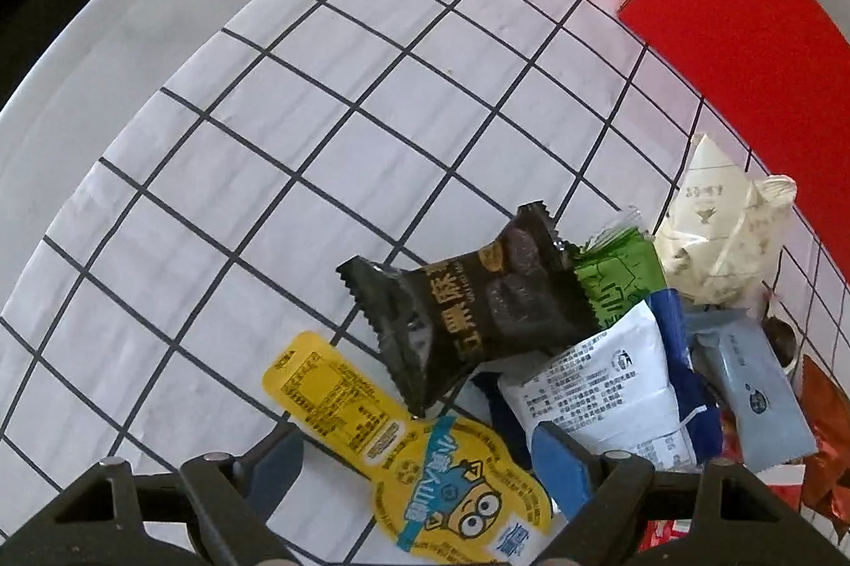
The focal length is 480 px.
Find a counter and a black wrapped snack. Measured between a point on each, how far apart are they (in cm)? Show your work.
Counter: at (296, 147), depth ≈ 17.1 cm
Black wrapped snack: at (469, 307), depth ≈ 14.6 cm
Offset in the image plane ≈ 8.8 cm
Depth offset = 17.1 − 14.6 = 2.5 cm
Straight-line distance = √(offset in the image plane² + depth offset²) = √(8.8² + 2.5²) = 9.1 cm
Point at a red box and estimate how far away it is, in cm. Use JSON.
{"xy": [775, 83], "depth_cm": 18.2}
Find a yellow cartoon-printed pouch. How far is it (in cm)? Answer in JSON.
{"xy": [424, 460], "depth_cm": 16.0}
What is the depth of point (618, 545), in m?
0.066
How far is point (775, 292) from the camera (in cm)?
22.6
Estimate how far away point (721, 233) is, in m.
0.168
